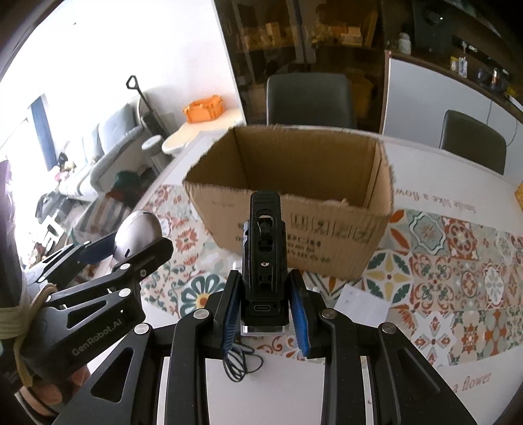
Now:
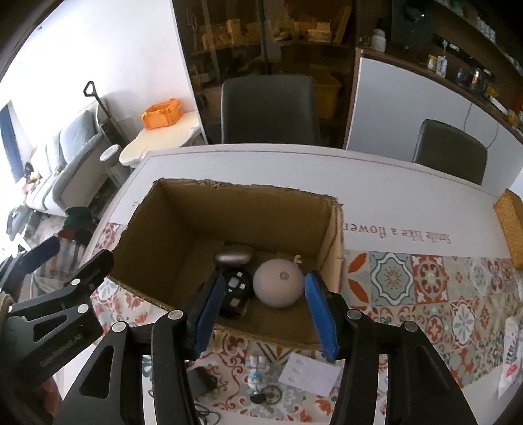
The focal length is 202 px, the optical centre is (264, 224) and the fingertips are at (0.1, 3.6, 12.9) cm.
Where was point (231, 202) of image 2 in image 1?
[296, 144]
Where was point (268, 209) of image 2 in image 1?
[326, 150]
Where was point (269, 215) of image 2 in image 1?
[326, 156]
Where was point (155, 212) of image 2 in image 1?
[223, 154]
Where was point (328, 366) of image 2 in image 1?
[378, 300]
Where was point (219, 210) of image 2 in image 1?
[283, 153]
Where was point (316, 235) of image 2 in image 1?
[363, 178]
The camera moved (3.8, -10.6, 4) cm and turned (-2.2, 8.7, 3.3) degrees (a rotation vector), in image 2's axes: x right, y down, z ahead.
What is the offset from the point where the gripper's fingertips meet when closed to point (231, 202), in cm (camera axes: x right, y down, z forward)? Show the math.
Match in image 1: (296, 144)
Lens distortion: too large to triangulate
Depth ≈ 24.2 cm
Right of the camera = (x - centre x) × depth / focal length = (231 - 264) × 24.2 / 202 = -4.0 cm
Down from the camera = (y - centre y) × depth / focal length = (202 - 224) × 24.2 / 202 = -2.6 cm
From the fingertips = (right, down, depth) - fingertips = (-4.0, -2.6, 24.2) - (0.1, 3.6, 12.9) = (-4.1, -6.2, 11.3) cm
Between the fingers? no
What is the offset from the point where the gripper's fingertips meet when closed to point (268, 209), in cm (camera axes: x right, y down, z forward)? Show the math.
Match in image 1: (326, 150)
Lens distortion: too large to triangulate
Depth ≈ 23.6 cm
Right of the camera = (x - centre x) × depth / focal length = (268 - 264) × 23.6 / 202 = 0.5 cm
Down from the camera = (y - centre y) × depth / focal length = (209 - 224) × 23.6 / 202 = -1.8 cm
From the fingertips = (right, down, depth) - fingertips = (0.5, -1.8, 23.6) - (0.1, 3.6, 12.9) = (0.4, -5.4, 10.7) cm
Between the fingers? no
